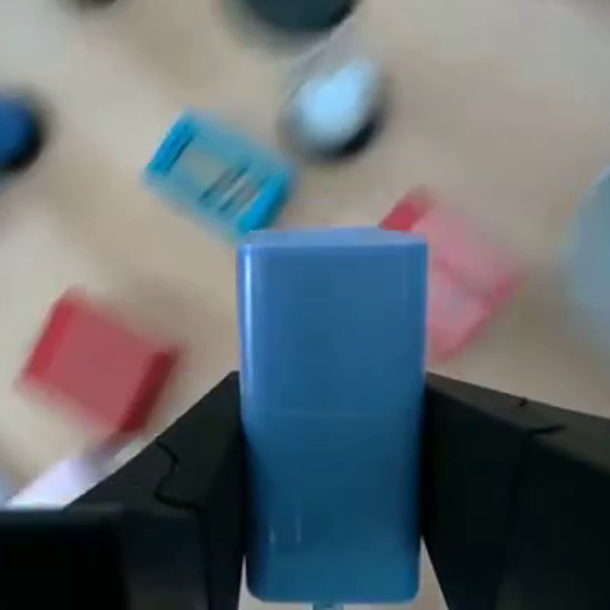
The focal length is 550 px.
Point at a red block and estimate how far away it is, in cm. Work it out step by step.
Location: (97, 365)
Opposite edges: (42, 331), (157, 397)
Size in the image = √((157 − 42)² + (397 − 331)²) = 133 px
Physical size ≈ 5.9 cm
Distance from the camera = focal length × physical size / size in the image = 550 × 5.9 / 133 = 24.4 cm
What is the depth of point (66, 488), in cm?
22.2
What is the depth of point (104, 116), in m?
0.288
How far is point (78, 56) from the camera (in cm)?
29.7
